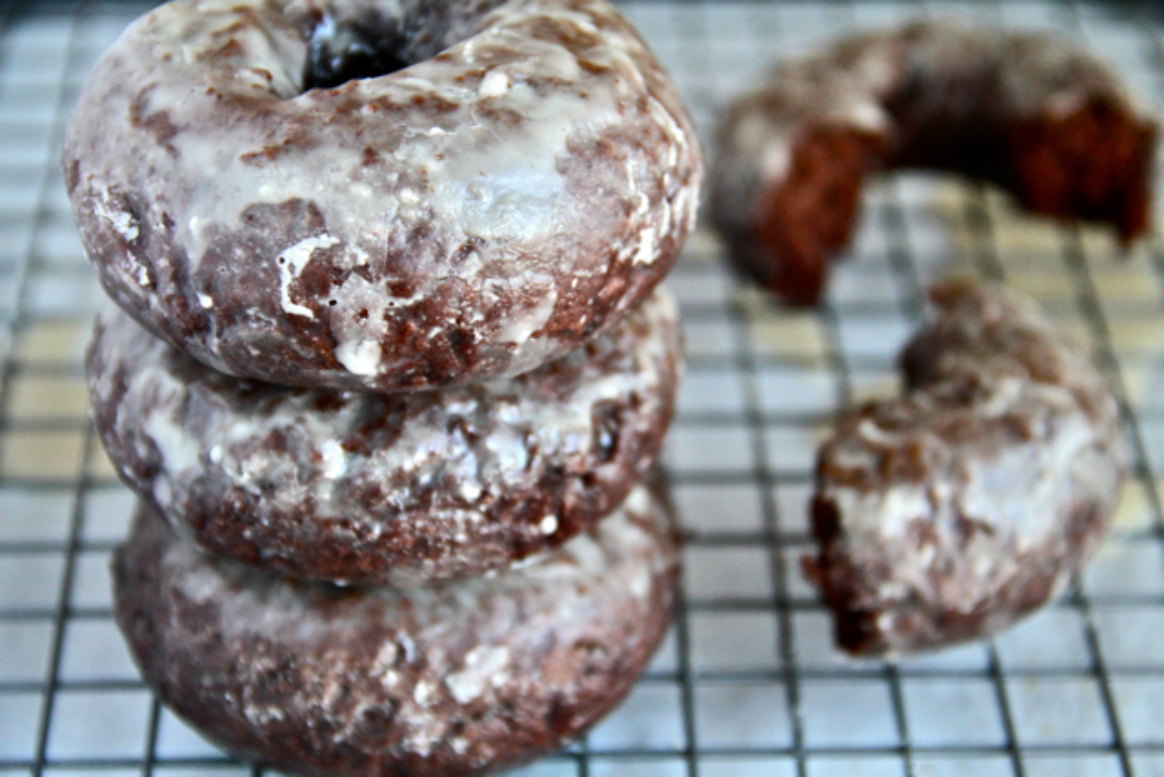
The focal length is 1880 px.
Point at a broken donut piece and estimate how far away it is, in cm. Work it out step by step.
Pixel: (923, 126)
Edges: (712, 173), (1144, 108)
Size in pixels = √((1144 − 712)² + (173 − 108)²) = 437 px
Real size ≈ 8.6 cm
Distance = focal length × real size ÷ size in pixels = 1880 × 8.6 ÷ 437 = 37.0 cm
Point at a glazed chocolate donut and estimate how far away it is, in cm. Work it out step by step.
Pixel: (384, 454)
Edges: (111, 459), (657, 448)
Size in pixels = √((657 − 111)² + (459 − 448)²) = 546 px
Real size ≈ 7.2 cm
Distance = focal length × real size ÷ size in pixels = 1880 × 7.2 ÷ 546 = 24.8 cm
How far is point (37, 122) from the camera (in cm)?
40.3
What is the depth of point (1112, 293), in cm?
38.4
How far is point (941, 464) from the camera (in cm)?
28.7
